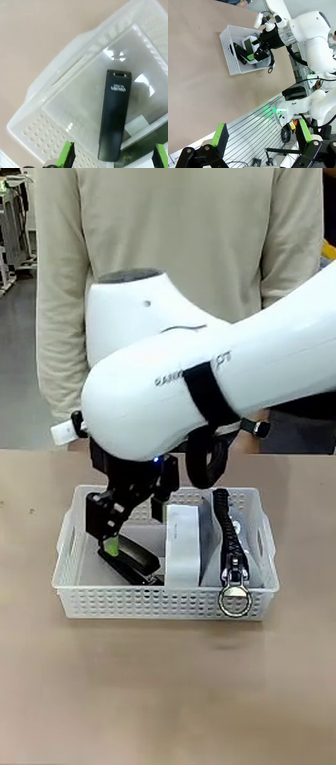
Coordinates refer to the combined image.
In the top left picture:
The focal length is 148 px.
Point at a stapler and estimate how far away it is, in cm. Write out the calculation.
Location: (114, 114)
Endpoints: (102, 114), (125, 117)
Size in the image = sqrt((125 - 102)^2 + (117 - 114)^2) = 23 px
True size ≈ 2.9 cm
Depth = focal length * true size / size in the image = 148 * 2.9 / 23 = 18.7 cm
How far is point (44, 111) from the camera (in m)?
0.23
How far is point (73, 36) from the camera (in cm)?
18.7
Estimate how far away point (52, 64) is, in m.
0.13
